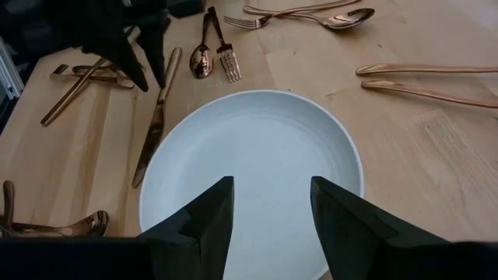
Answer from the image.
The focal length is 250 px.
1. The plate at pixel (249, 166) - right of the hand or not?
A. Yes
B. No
B.
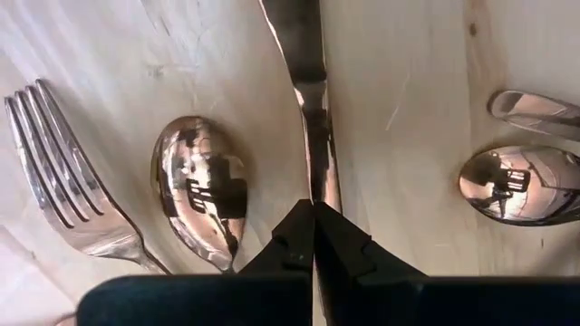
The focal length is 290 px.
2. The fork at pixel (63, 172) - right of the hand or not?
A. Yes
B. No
B.
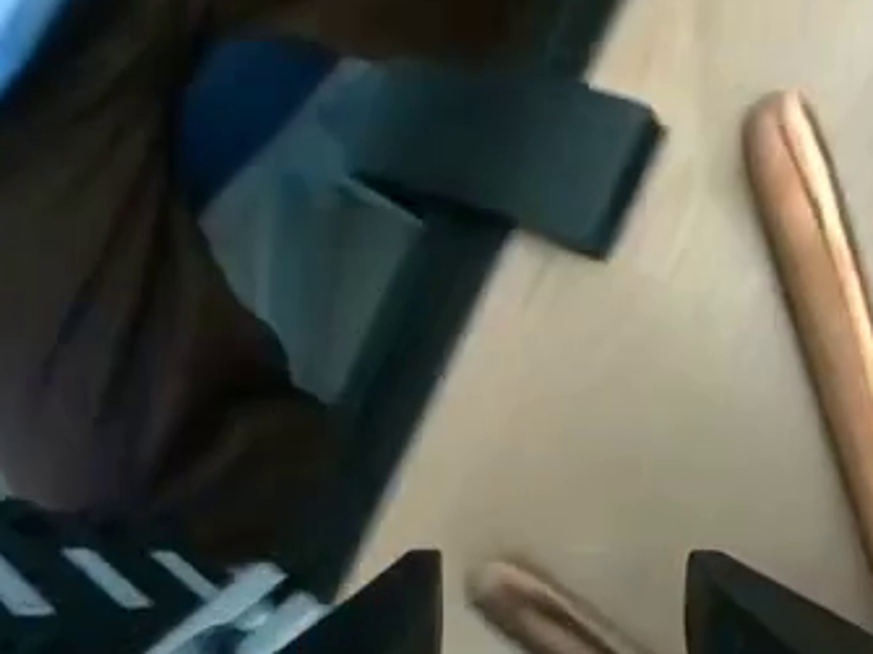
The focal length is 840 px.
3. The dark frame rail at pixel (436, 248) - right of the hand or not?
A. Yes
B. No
B.
